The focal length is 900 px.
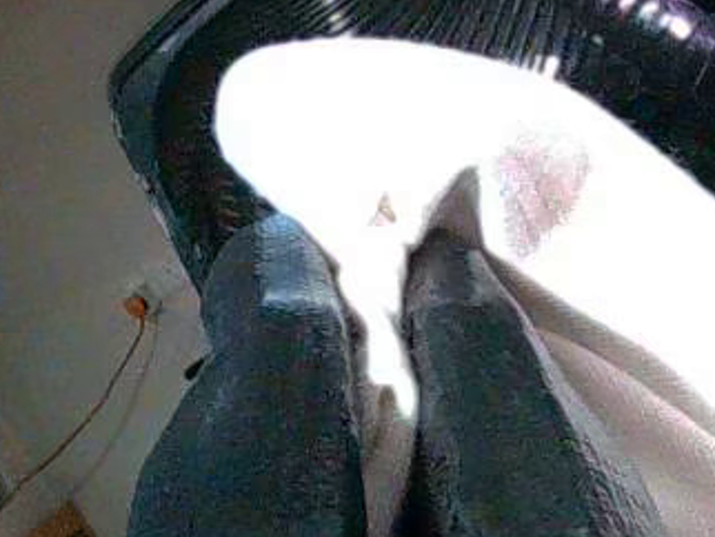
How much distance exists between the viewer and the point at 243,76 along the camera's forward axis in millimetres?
102

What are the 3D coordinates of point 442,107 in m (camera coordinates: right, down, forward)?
(0.009, -0.017, 0.095)

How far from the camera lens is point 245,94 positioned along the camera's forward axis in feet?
0.334

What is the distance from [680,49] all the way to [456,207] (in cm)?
63.8

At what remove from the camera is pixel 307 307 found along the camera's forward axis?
72mm

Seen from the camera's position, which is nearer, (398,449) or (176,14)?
(398,449)

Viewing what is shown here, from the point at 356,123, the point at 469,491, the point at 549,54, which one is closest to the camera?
the point at 469,491

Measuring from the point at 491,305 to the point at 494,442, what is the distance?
0.046 feet

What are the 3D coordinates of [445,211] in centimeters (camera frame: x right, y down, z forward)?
(0.8, -0.6, 8.8)

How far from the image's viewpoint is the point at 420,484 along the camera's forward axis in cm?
6.9

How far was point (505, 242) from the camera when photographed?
9.1 centimetres

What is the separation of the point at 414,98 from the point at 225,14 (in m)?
0.705

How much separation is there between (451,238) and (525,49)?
633 millimetres

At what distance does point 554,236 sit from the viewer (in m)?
0.095

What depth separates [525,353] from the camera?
72 millimetres

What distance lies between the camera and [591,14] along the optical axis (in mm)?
668

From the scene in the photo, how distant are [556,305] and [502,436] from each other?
2.9 centimetres

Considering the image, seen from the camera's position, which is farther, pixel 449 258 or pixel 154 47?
pixel 154 47

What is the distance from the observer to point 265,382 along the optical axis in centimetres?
6.5

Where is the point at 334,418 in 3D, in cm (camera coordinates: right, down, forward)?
(-0.2, 1.0, 6.4)

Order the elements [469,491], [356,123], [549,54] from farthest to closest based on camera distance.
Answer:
[549,54] > [356,123] > [469,491]

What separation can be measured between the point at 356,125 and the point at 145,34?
730 mm
